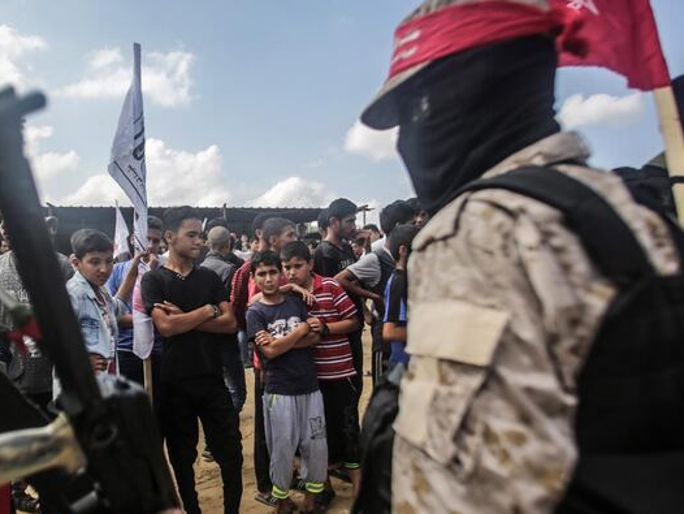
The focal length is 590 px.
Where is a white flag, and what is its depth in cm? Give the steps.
Pixel: (133, 152)
Opposite edges: (135, 46), (135, 249)
Size in pixels = 249 - 46 = 203 px
Actual size: about 116.5 cm
Distance = focal length * actual size / size in pixels = 590 * 116.5 / 203 = 338.6 cm
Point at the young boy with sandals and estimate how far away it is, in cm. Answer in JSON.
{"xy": [289, 397], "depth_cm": 285.5}
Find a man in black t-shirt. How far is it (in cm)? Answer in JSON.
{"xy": [197, 368], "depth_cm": 279.5}
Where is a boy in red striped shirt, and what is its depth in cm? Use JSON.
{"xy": [332, 358], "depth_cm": 303.7}
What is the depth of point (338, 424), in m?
3.14
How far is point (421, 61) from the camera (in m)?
1.33
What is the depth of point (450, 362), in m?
1.16
